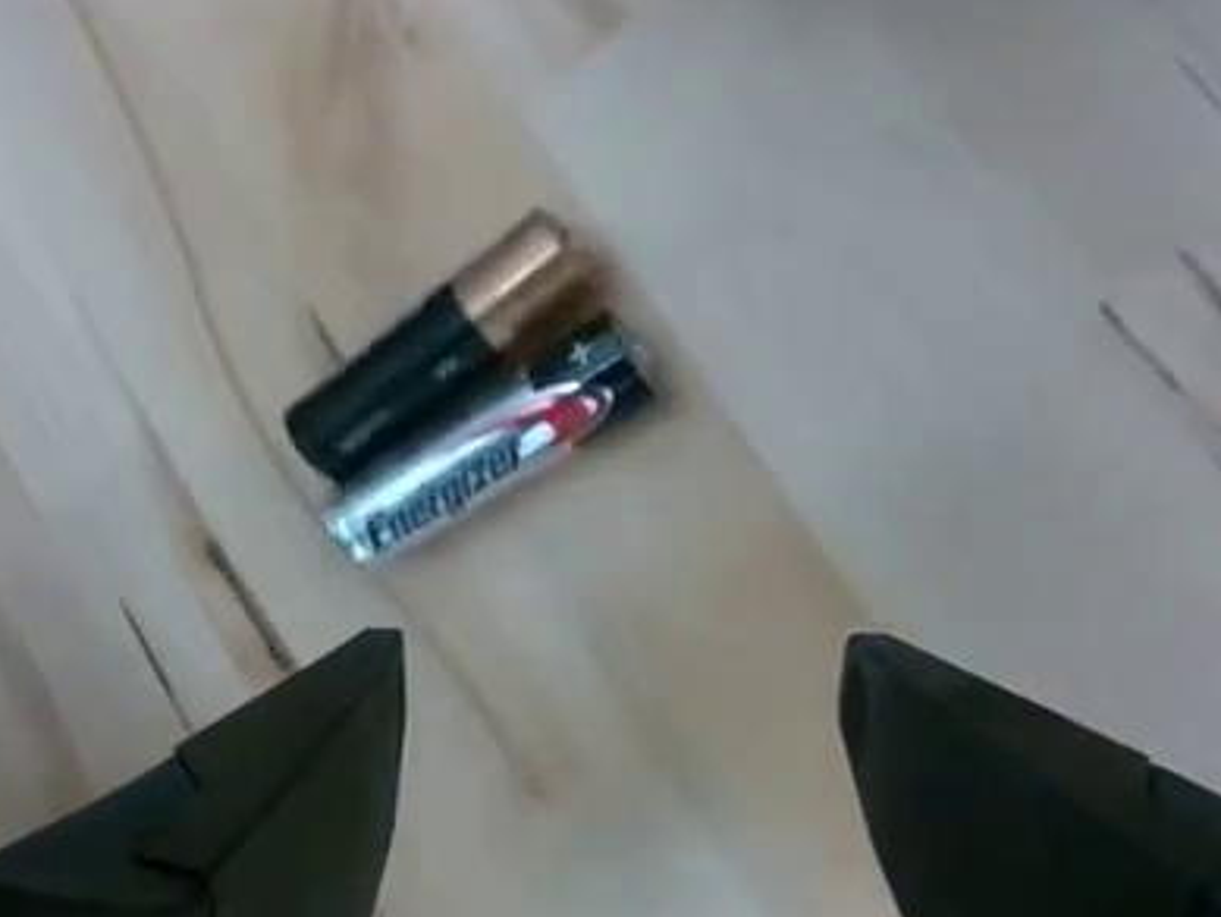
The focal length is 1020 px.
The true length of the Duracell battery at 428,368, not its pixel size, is 0.047 m.
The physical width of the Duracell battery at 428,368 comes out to 0.014 m.
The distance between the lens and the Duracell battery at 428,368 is 0.137 m.
